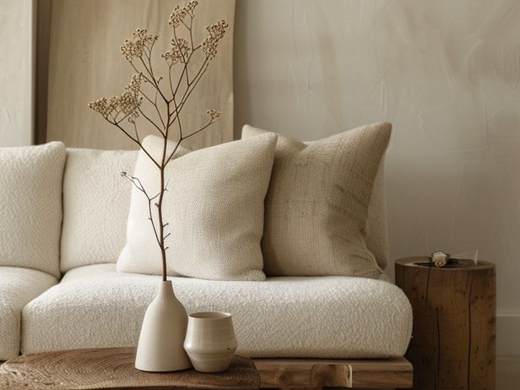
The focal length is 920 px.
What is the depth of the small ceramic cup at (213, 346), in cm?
191.8
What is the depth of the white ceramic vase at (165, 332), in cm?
194.8
